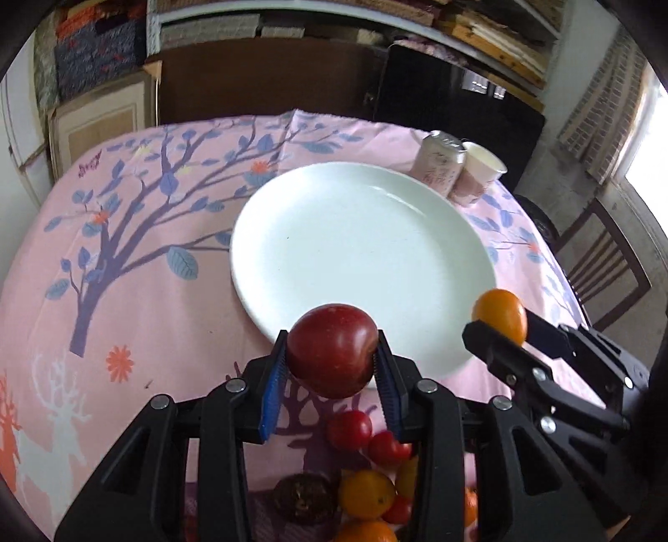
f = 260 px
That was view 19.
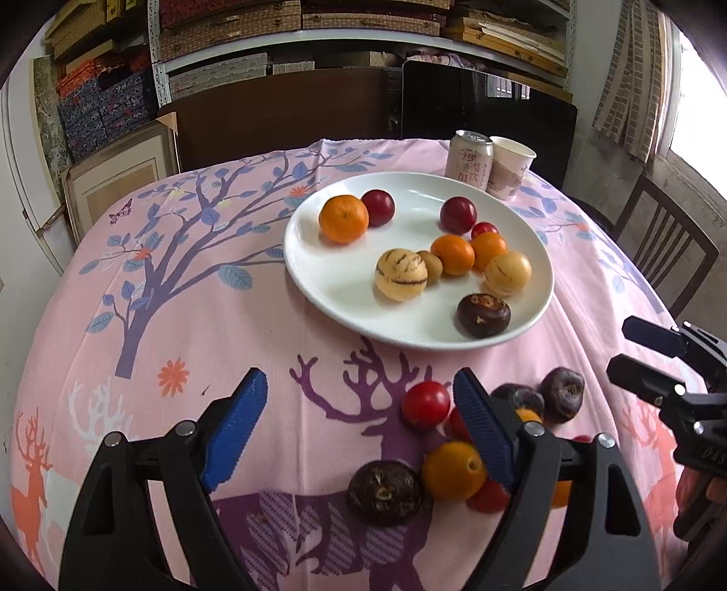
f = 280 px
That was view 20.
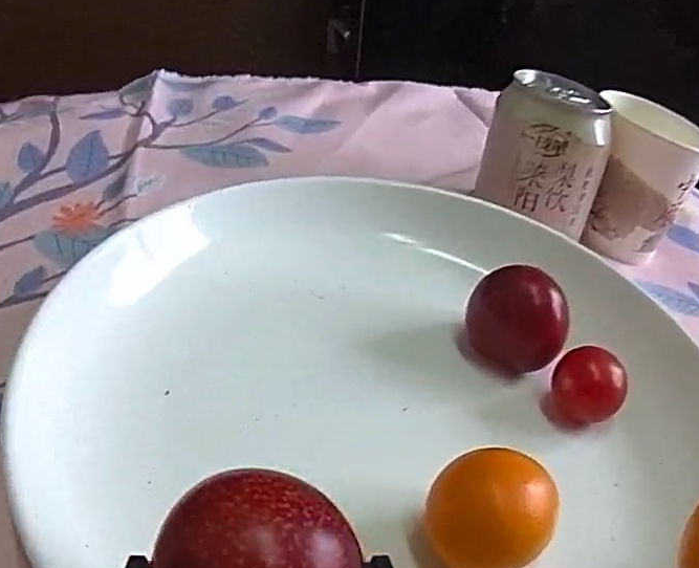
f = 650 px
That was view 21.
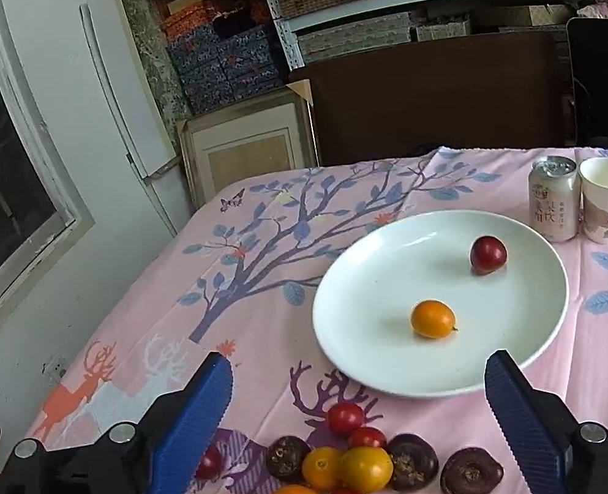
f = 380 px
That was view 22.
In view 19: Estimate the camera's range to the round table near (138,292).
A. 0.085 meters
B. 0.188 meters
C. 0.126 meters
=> B
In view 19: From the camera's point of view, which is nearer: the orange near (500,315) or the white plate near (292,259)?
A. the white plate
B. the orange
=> B
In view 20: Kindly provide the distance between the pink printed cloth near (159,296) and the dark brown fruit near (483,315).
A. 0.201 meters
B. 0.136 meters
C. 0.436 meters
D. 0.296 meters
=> D
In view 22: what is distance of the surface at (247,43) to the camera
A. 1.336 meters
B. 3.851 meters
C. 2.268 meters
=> A
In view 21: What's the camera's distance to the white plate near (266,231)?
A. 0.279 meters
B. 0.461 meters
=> A
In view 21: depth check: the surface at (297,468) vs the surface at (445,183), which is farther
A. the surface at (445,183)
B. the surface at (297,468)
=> A
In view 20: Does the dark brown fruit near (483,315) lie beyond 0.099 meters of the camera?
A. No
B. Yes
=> B
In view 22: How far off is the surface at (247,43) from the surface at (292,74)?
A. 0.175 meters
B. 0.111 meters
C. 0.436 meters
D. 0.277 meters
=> D
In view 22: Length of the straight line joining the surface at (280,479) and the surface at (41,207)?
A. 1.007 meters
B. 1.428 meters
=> B
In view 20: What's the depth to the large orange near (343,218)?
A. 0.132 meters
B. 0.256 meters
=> B
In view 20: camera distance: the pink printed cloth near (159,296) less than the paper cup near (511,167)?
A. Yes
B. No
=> A
